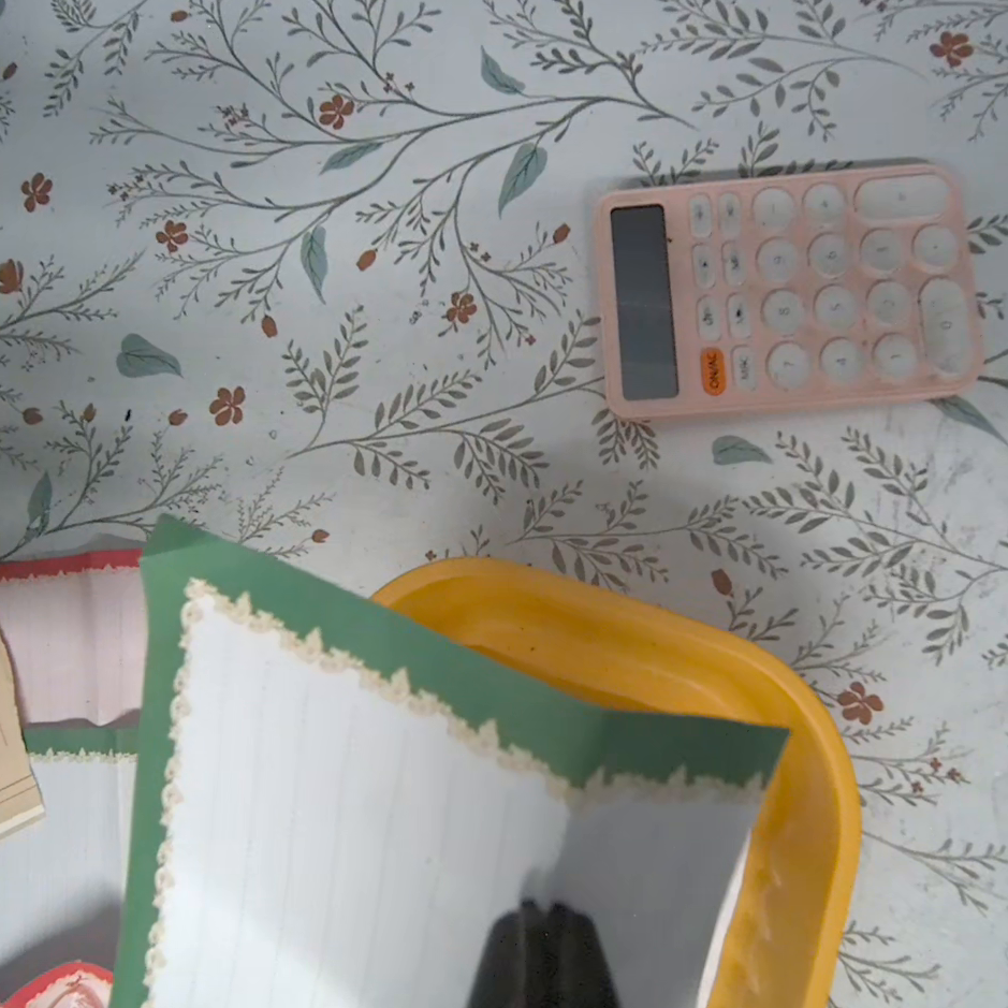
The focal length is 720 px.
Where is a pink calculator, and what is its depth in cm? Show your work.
Position in the image: (787, 290)
Endpoints: (600, 308), (973, 277)
Apparent size = sqrt((973 - 600)^2 + (308 - 277)^2) = 374 px
Actual size: about 14.1 cm
Depth = focal length * actual size / apparent size = 720 * 14.1 / 374 = 27.1 cm
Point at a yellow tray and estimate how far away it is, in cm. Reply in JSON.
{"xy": [808, 848], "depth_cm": 21.8}
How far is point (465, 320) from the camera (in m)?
0.30
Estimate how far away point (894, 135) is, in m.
0.29
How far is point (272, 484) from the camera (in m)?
0.30
